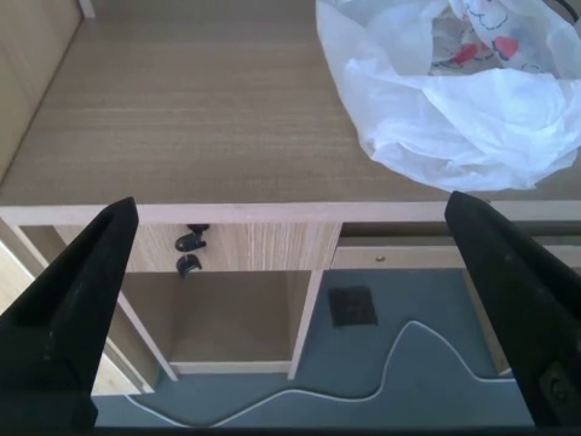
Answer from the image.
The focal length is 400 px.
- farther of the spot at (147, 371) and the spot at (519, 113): the spot at (147, 371)
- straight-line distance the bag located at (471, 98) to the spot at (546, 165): 8.2 cm
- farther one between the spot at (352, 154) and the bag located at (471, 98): the spot at (352, 154)
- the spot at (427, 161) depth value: 33.9 cm
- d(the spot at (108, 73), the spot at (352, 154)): 29.3 cm
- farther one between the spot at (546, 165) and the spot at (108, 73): the spot at (108, 73)
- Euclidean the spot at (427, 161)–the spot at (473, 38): 22.5 cm
